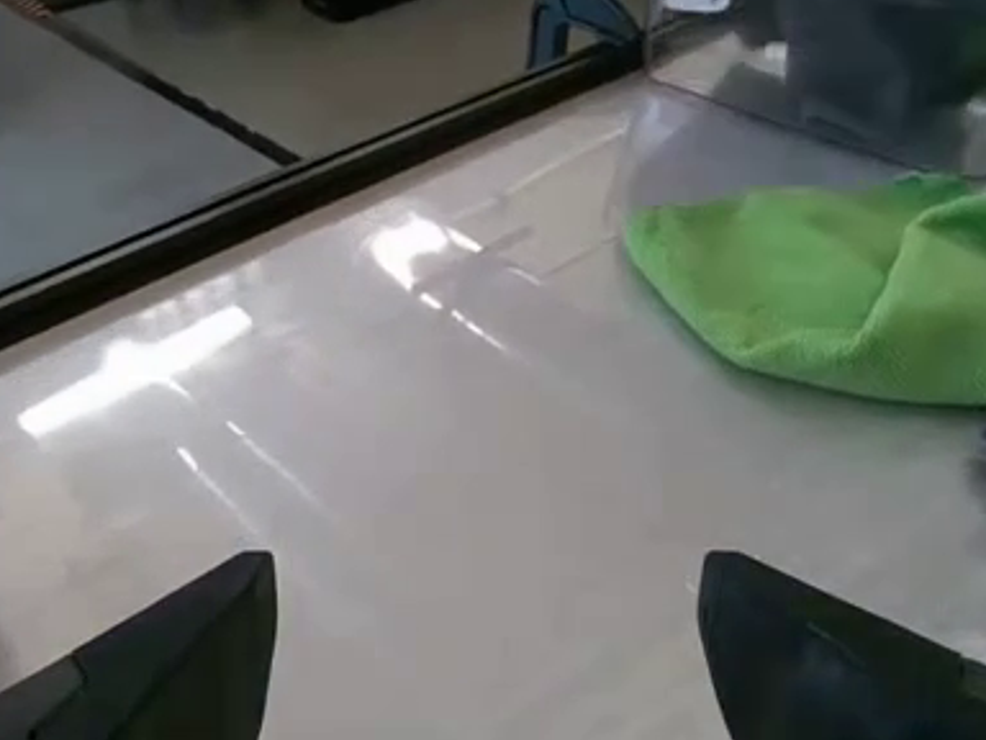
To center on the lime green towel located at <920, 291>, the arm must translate right.
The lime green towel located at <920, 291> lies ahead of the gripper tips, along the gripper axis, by 0.213m.
